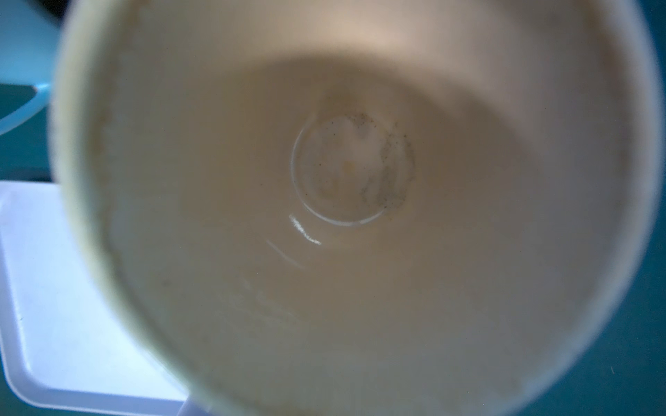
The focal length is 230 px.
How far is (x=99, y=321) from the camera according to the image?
234 millimetres

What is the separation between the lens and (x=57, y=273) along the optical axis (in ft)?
0.746

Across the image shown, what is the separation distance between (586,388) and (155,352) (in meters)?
0.364

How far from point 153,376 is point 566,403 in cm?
41.7

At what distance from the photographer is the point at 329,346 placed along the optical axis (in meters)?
0.073

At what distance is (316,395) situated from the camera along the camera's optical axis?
58 mm

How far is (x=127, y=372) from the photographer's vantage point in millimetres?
242

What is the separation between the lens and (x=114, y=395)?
24.7 centimetres

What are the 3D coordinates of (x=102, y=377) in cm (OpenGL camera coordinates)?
(-24.3, -18.1, -24.4)

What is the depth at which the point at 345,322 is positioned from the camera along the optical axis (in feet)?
0.272

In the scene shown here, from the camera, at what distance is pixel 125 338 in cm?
23.6

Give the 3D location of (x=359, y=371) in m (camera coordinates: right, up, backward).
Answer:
(0.007, -0.046, -0.064)

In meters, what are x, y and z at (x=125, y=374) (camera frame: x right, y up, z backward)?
(-0.218, -0.178, -0.243)

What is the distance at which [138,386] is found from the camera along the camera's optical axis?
0.244 metres

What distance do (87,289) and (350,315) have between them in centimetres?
29.1
